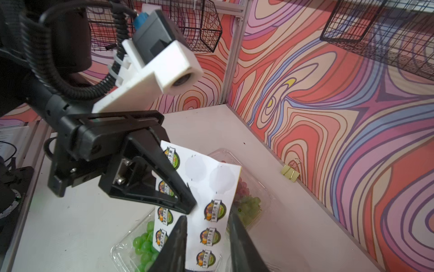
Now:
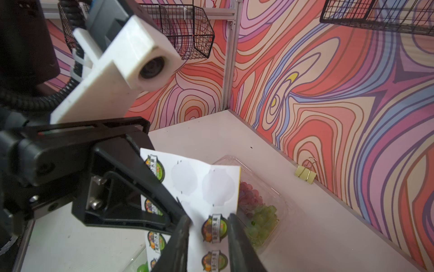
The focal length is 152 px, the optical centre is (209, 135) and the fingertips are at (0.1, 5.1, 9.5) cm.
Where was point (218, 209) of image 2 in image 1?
[220, 196]
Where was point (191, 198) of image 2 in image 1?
[199, 185]
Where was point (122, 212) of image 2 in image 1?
[139, 189]
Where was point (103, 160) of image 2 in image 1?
[133, 147]
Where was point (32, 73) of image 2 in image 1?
[74, 65]
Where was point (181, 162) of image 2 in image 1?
[195, 156]
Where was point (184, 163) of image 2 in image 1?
[197, 157]
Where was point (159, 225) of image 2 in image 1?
[170, 203]
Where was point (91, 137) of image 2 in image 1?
[126, 127]
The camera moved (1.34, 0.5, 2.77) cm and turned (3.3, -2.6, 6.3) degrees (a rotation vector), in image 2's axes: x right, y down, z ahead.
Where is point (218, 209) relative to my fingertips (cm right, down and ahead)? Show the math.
Match in image 1: (220, 196)
Lens distortion: small, but non-square pixels can throw off triangulation
Depth by eye ≈ 10.0 cm
Right of the camera ≈ 0.6 cm
Down from the camera ≈ 4.5 cm
Offset = (right, down, depth) - fingertips = (0.6, 4.5, 10.0) - (0.1, 5.1, 9.5) = (0.5, -0.6, 0.5) cm
Between the fingers? maybe
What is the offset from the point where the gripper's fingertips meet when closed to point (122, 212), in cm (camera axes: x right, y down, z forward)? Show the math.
Match in image 1: (139, 189)
Lens distortion: small
Without the rotation = (139, 189) rotated by (-3.3, 2.6, -6.3) degrees = (152, 205)
Shift in x = 152 - 122 = 30 px
Pixels from centre = 152 - 209 = -57 px
Depth = (focal length × move right - pixels from centre × move ahead) / shift = (152 × 1.34 - (-57) × 2.77) / 30 = (203.68 - (-157.89)) / 30 = 361.57 / 30 = 12.1 cm
Right of the camera ≈ -6.9 cm
Down from the camera ≈ 5.7 cm
Offset = (right, down, depth) - fingertips = (-6.9, 5.7, 12.1) - (0.1, 5.1, 9.5) = (-7.0, 0.6, 2.6) cm
Between the fingers? no
